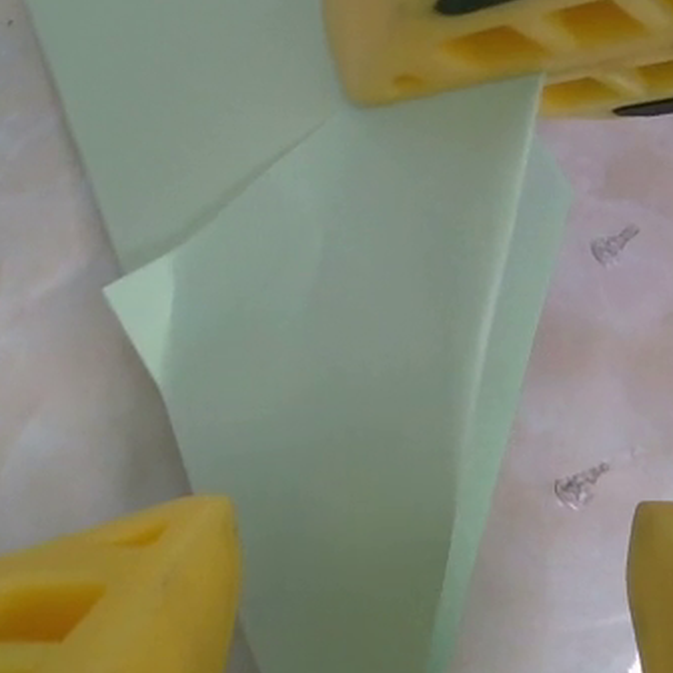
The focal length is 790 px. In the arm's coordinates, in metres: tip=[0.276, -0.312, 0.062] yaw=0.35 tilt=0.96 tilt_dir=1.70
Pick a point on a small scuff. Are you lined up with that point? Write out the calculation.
Small scuff: pixel (605, 249)
Going straight down, the gripper lands at: (353, 571)
Offset right in the picture ≈ 0.053 m
Offset up in the picture ≈ 0.068 m
Picture right, in the arm's axes = (cos(yaw), sin(yaw)) = (cos(0.35), sin(0.35)) = (0.939, 0.343)
Picture up, in the arm's axes = (-sin(yaw), cos(yaw)) = (-0.343, 0.939)
Move = offset right × picture right + offset up × picture up = 0.053 × (0.939, 0.343) + 0.068 × (-0.343, 0.939) = (0.026, 0.082) m
Goal = tip + move = (0.276, -0.312) + (0.026, 0.082) = (0.302, -0.230) m
Length of the move = √(0.026² + 0.082²) = 0.086 m
Lined up (within 0.02 m)? 0.086 ≥ 0.02, so no
